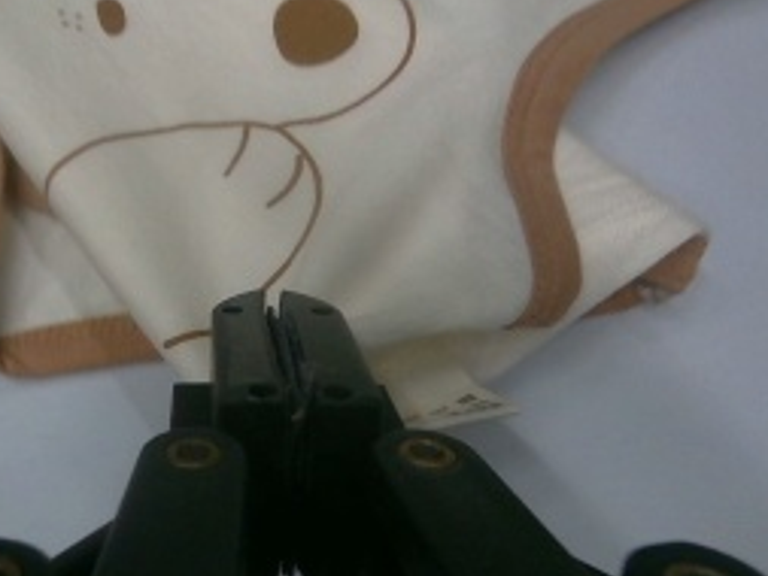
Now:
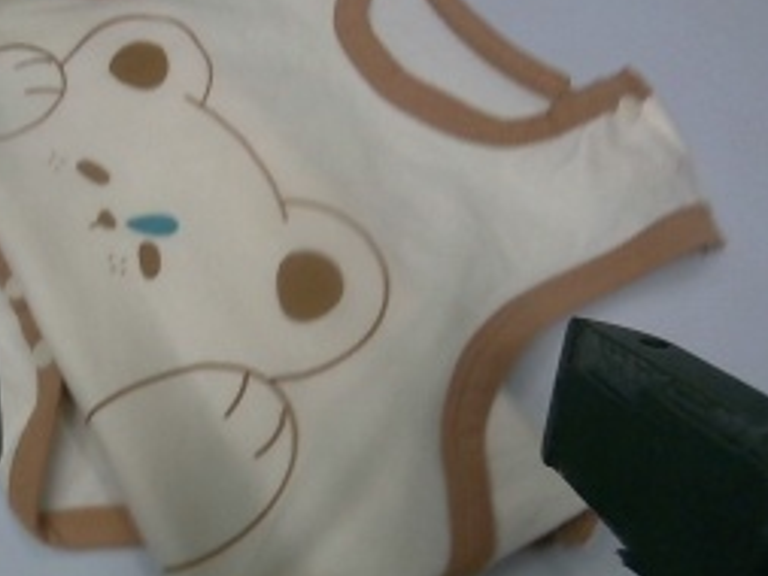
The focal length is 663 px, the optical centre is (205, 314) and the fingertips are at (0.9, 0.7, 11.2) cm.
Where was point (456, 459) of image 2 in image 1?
[526, 183]
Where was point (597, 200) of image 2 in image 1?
out of view
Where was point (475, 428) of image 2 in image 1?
[542, 155]
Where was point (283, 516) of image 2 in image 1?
[311, 262]
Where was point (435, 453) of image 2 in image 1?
[499, 176]
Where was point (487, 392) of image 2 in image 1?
[554, 115]
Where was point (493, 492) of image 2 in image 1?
[572, 224]
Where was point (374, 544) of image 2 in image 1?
[435, 274]
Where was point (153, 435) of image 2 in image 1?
[133, 190]
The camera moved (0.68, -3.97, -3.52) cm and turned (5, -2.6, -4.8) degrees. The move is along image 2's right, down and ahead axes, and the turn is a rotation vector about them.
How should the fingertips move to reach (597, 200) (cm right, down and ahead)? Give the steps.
Match in image 1: out of view, so can't triangulate
Estimated depth ≈ 20.8 cm
Right of the camera = (x - centre x) * depth / focal length = (597 - 205) * 20.8 / 663 = 12.3 cm
Down from the camera = (y - centre y) * depth / focal length = (200 - 314) * 20.8 / 663 = -3.6 cm
Offset = (right, down, depth) - fingertips = (12.3, -3.6, 20.8) - (0.9, 0.7, 11.2) = (11.4, -4.3, 9.6) cm
Between the fingers? no
